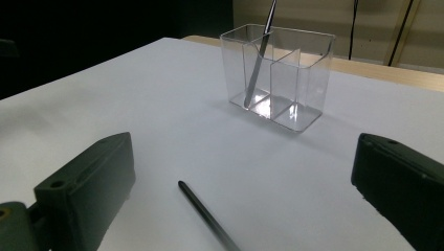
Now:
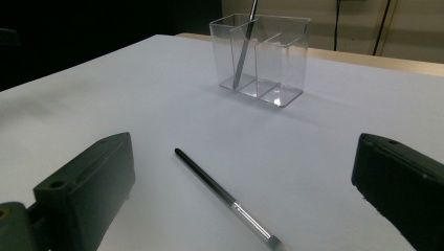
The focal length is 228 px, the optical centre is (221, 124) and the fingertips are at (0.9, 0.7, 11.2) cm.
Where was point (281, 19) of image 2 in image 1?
[300, 32]
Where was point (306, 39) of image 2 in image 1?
[329, 59]
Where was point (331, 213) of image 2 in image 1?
out of view
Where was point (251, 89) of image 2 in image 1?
[264, 108]
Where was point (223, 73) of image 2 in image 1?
[234, 88]
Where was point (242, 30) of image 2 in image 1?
[256, 45]
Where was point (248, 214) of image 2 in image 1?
out of view
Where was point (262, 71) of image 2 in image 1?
[277, 89]
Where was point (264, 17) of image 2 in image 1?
[281, 29]
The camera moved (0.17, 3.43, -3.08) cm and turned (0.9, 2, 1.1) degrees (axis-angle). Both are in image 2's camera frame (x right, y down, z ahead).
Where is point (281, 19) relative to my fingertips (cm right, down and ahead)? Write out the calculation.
Same point in image 1: (300, 32)
Lens distortion: small
With the camera's turn undone = (300, 32) rotated by (-0.9, -2, -1.1) degrees = (289, 36)
Disparity in y = 36 - 19 = 17 px
Pixels from centre = 36 - 124 = -88 px
Depth = (focal length × move down - pixels from centre × move ahead) / disparity = (228 × 3.43 - (-88) × (-3.08)) / 17 = (782.04 - 271.04) / 17 = 511 / 17 = 30.1 cm
Right of the camera = (x - centre x) × depth / focal length = (281 - 221) × 30.1 / 228 = 7.9 cm
Down from the camera = (y - centre y) × depth / focal length = (19 - 124) × 30.1 / 228 = -13.9 cm
From the fingertips = (right, down, depth) - fingertips = (7.9, -13.9, 30.1) - (0.9, 0.7, 11.2) = (7.0, -14.6, 18.9) cm
Is that point where the fingertips would close? no
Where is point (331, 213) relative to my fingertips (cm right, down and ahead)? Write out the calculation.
Same point in image 1: out of view, so can't triangulate
Depth by eye ≈ 18.0 cm
Right of the camera = (x - centre x) × depth / focal length = (331 - 221) × 18.0 / 228 = 8.7 cm
Down from the camera = (y - centre y) × depth / focal length = (213 - 124) × 18.0 / 228 = 7.0 cm
From the fingertips = (right, down, depth) - fingertips = (8.7, 7.0, 18.0) - (0.9, 0.7, 11.2) = (7.8, 6.3, 6.8) cm
Is that point where the fingertips would close? no
